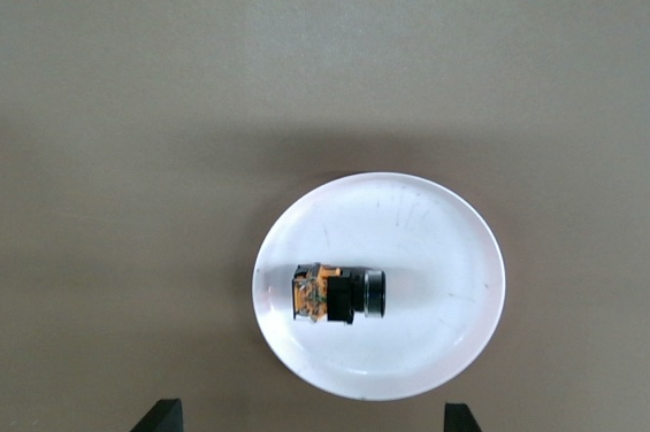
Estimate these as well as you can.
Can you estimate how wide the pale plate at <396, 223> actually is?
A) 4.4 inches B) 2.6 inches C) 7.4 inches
C
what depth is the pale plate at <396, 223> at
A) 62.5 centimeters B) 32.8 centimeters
B
